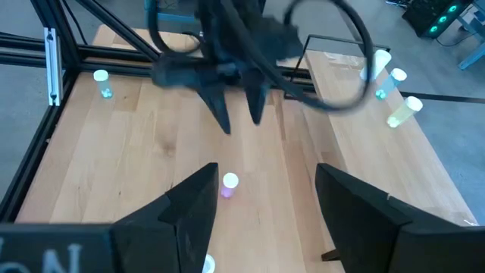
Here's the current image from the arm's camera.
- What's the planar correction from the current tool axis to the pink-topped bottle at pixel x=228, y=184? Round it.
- 3 cm to the left, 18 cm down
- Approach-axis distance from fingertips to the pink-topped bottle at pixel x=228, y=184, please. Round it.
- roughly 27 cm
